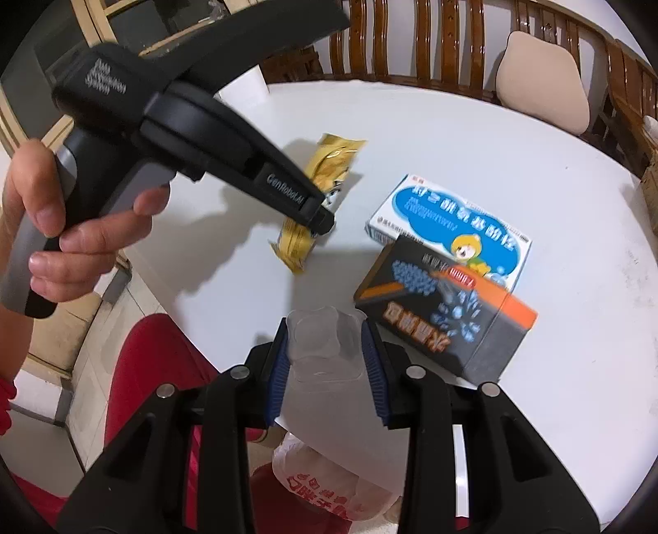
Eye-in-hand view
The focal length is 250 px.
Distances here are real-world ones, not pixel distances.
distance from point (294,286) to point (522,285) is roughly 17.3 cm
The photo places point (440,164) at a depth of 22.5 cm.
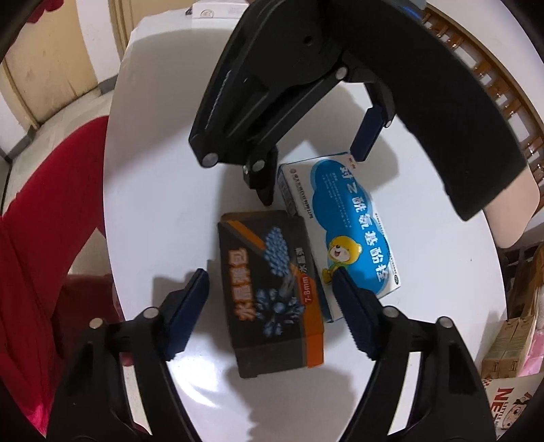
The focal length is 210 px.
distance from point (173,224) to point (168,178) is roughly 3.9 cm
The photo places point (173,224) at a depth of 13.7 cm.
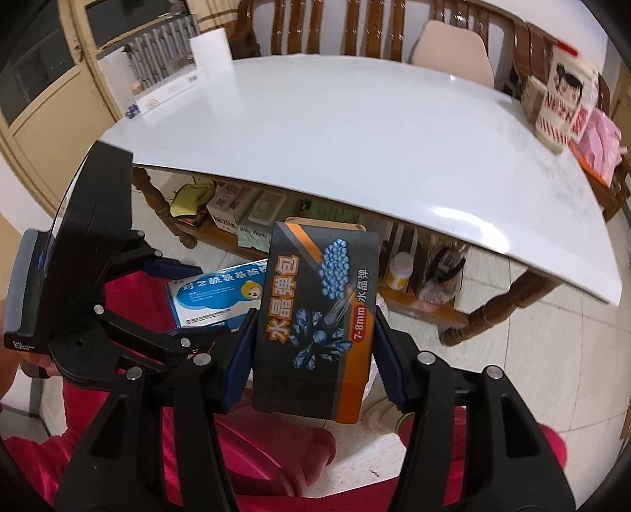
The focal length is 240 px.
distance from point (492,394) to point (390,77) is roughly 47.1 cm
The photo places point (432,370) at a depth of 6.6 cm.
